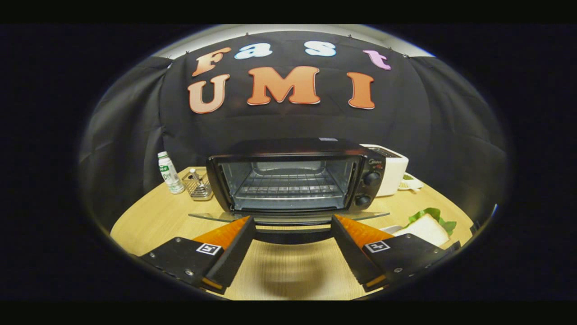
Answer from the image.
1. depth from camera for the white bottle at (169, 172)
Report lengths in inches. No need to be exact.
approx. 17 inches
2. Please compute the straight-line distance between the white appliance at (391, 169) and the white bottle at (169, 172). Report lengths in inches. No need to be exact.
approx. 30 inches
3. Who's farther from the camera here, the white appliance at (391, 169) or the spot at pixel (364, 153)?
the white appliance at (391, 169)
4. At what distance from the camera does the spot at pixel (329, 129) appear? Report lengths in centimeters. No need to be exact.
approx. 73 centimeters
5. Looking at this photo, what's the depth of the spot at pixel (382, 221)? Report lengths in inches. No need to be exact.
approx. 13 inches
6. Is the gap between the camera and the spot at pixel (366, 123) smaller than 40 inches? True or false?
true
